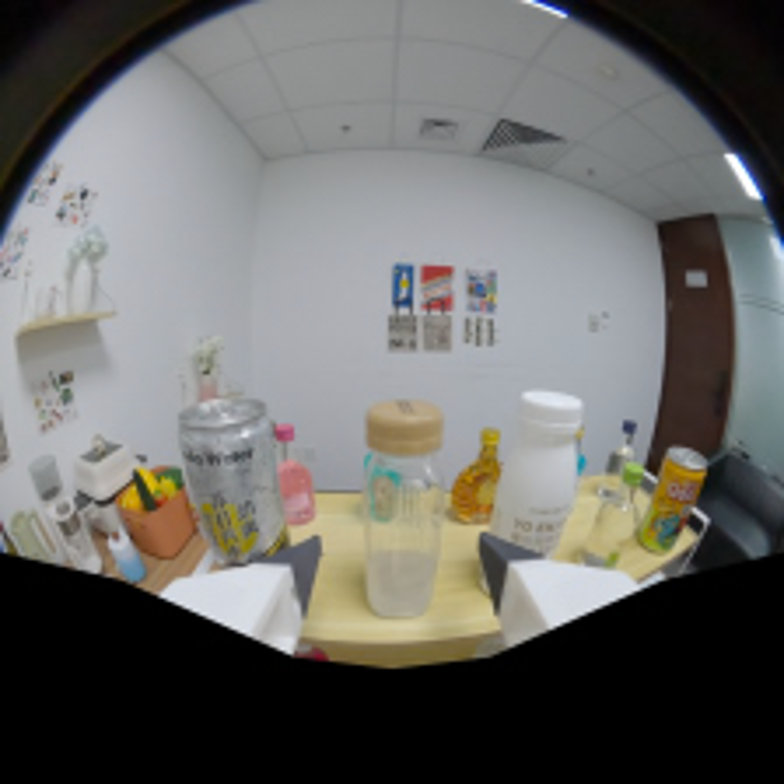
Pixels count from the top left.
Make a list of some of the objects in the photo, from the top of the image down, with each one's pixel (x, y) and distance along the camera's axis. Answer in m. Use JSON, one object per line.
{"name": "white flower vase", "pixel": [208, 383], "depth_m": 1.228}
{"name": "silver soda can", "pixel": [225, 446], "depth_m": 0.127}
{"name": "pink bottle", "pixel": [295, 481], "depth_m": 0.266}
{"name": "white plastic bottle", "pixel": [537, 488], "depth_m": 0.153}
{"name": "amber glass bottle", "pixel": [474, 491], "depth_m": 0.269}
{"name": "clear bottle with tan lid", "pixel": [404, 495], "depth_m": 0.141}
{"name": "clear bottle with green cap", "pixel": [617, 519], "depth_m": 0.166}
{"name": "orange basket", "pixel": [166, 530], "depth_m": 0.501}

